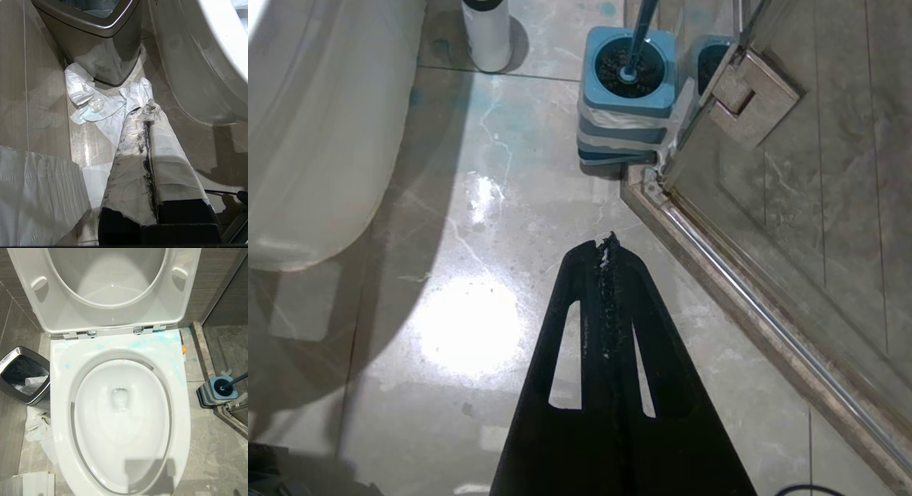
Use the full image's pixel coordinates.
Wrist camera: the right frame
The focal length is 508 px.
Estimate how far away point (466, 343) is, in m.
0.631
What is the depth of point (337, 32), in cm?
34.3
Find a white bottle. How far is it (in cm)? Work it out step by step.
Location: (488, 31)
Endpoints: (467, 37), (510, 34)
Span in the image = √((510 − 467)² + (37 − 34)²) = 43 px
Real span ≈ 5.6 cm
Depth = focal length × real span ÷ span in the image = 508 × 5.6 ÷ 43 = 66.2 cm
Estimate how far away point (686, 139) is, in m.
0.521
